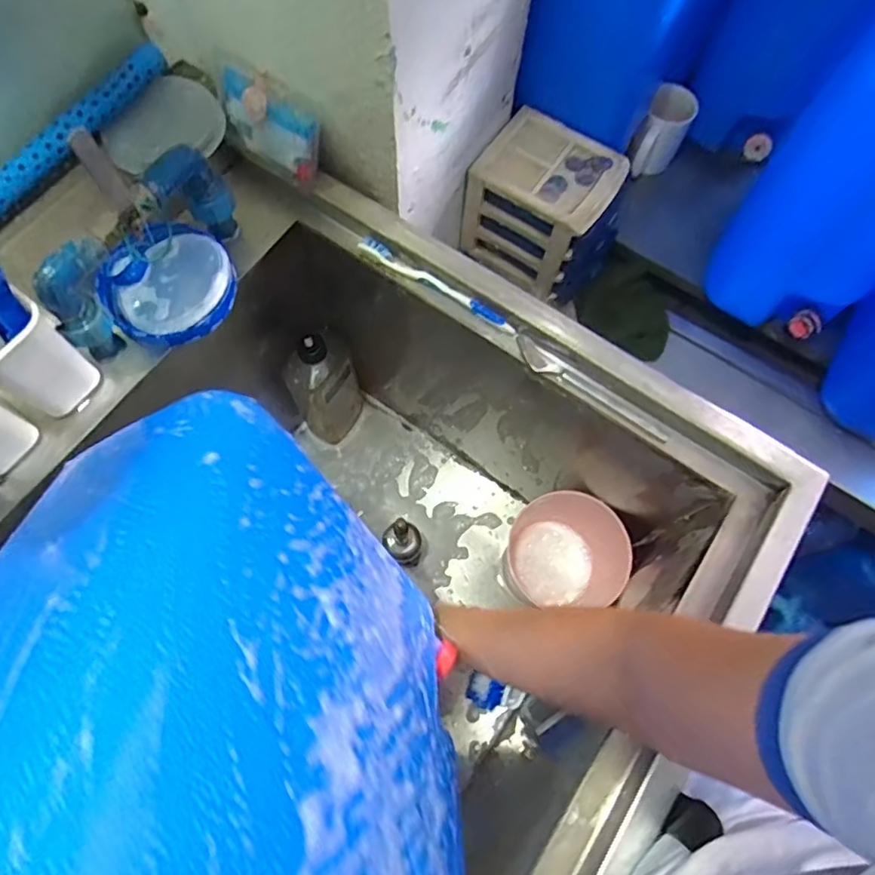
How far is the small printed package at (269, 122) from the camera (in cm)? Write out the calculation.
Endpoints: (219, 85), (318, 161)
Real size ≈ 12.1 cm
Size in pixels = √((318 - 219)² + (161 - 85)²) = 125 px
Focal length ≈ 580 px
Distance = focal length · real size / size in pixels = 580 · 12.1 / 125 = 56.1 cm
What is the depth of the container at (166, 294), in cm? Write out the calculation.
Endpoints: (95, 285), (237, 285)
Real size ≈ 13.4 cm
Size in pixels = 237 - 95 = 142 px
Distance = focal length · real size / size in pixels = 580 · 13.4 / 142 = 54.7 cm
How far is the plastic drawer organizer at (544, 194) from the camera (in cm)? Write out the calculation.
Endpoints: (579, 132), (497, 273)
Real size ≈ 22.0 cm
Size in pixels = √((579 - 497)² + (273 - 132)²) = 163 px
Distance = focal length · real size / size in pixels = 580 · 22.0 / 163 = 78.3 cm
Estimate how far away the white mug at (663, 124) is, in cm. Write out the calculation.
Endpoints: (680, 84), (636, 177)
Real size ≈ 15.1 cm
Size in pixels = √((680 - 636)² + (177 - 84)²) = 103 px
Distance = focal length · real size / size in pixels = 580 · 15.1 / 103 = 85.0 cm
